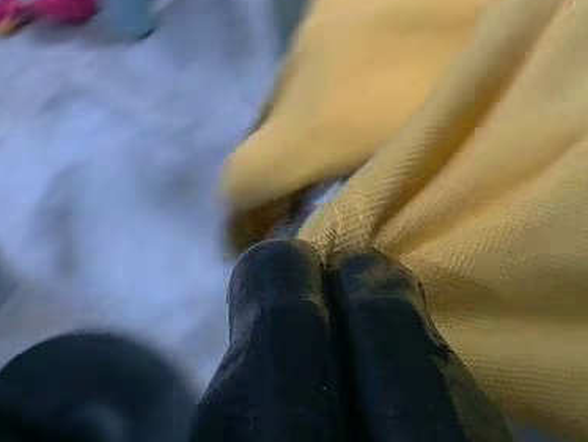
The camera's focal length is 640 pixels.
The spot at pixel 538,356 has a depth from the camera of 9.7 centimeters.
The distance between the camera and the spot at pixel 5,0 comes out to 107.3 centimeters.
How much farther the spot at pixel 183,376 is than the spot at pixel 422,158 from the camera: 69.9 centimeters.
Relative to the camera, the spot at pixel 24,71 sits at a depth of 101.0 centimeters.
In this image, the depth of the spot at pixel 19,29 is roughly 105.0 centimeters.
